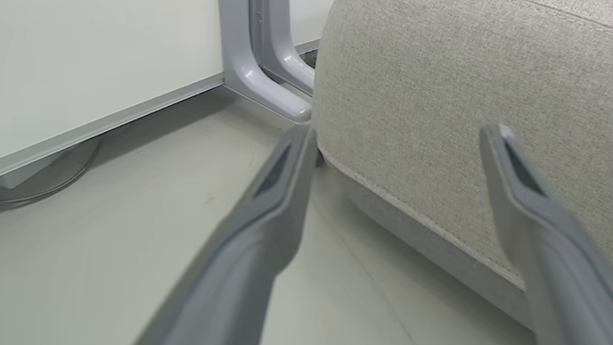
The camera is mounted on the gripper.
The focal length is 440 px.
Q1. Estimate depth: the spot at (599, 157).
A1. 0.250 m.

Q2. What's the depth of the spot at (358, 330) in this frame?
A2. 0.463 m.

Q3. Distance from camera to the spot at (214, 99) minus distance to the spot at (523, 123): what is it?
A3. 0.478 m.

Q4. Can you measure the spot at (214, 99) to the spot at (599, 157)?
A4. 0.619 m.

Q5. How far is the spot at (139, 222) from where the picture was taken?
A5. 0.572 m.

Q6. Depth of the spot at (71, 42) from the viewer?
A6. 0.507 m.

